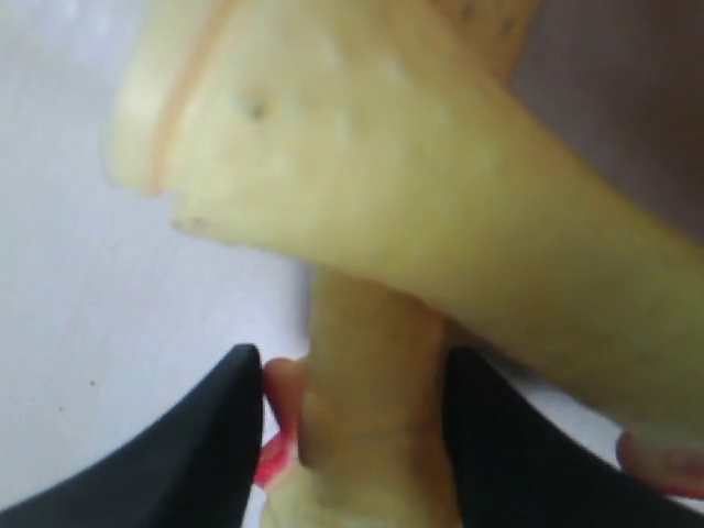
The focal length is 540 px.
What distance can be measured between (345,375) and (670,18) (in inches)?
3.64

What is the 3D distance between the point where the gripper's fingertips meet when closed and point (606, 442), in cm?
5.7

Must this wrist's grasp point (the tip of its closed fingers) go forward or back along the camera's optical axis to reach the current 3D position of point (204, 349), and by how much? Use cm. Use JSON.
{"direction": "forward", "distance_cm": 2.8}

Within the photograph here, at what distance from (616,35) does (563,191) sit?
0.052 meters

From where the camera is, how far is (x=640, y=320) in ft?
0.255

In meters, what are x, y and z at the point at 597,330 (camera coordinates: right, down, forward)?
(0.036, 0.013, 0.080)

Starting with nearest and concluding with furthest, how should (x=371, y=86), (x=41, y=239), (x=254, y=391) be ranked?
1. (x=371, y=86)
2. (x=254, y=391)
3. (x=41, y=239)

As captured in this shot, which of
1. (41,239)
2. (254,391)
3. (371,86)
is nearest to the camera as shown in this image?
(371,86)

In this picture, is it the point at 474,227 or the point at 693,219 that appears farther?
the point at 693,219

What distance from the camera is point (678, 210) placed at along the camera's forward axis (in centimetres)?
11.1

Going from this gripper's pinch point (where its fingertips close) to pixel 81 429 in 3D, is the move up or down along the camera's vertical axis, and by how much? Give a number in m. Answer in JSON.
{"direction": "down", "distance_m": 0.025}

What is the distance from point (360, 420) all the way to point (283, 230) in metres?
0.039

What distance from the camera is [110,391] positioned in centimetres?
15.9

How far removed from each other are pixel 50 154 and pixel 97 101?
22 millimetres

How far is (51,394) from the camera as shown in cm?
16.6

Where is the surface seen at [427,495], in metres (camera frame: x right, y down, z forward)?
(0.014, 0.045, 0.097)

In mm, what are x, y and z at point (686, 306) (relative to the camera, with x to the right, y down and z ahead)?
(47, 9, 77)

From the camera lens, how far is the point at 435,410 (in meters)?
0.101

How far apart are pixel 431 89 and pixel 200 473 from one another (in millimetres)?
59

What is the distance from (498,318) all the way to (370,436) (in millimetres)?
32

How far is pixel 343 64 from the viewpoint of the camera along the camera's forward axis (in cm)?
7.3

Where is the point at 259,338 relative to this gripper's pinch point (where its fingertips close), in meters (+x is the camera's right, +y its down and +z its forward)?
(-0.026, -0.006, 0.023)

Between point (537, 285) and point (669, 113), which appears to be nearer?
point (537, 285)

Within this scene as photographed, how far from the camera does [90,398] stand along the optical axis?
0.162 meters

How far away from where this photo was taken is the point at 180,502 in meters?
0.063

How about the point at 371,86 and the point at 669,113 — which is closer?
the point at 371,86

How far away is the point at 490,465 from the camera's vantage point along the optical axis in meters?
0.082
